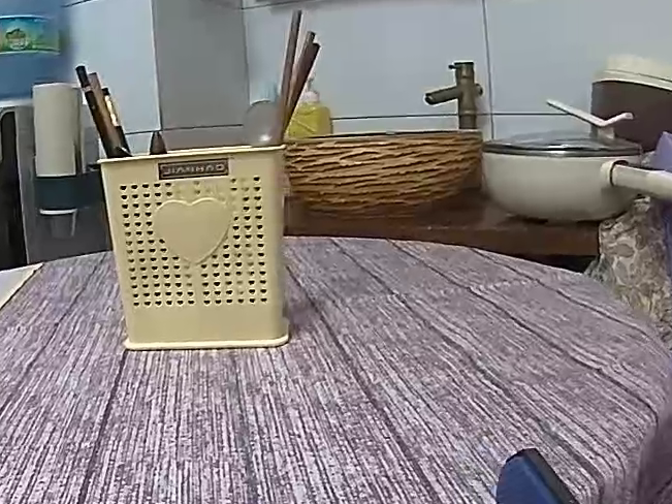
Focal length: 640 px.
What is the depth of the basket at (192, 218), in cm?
49.4
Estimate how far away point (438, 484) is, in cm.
28.3
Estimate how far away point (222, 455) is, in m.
0.33
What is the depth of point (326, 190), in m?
1.08
